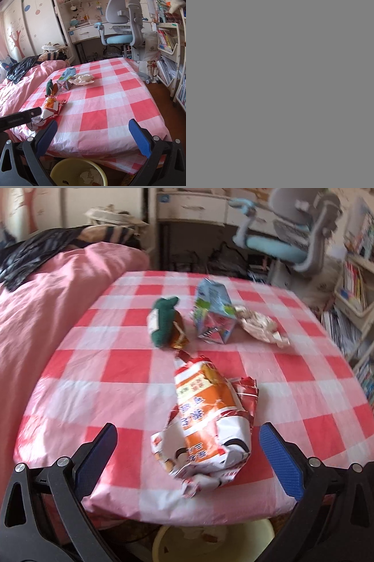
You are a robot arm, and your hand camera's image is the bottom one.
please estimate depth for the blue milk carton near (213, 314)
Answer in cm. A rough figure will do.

Around 21cm

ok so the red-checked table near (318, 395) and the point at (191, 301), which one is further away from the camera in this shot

The point at (191, 301)

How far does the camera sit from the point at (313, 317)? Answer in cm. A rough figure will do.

Around 33cm

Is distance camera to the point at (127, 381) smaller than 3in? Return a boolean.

False

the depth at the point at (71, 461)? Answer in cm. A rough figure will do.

Around 6cm

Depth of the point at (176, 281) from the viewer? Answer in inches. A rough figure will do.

Around 15in

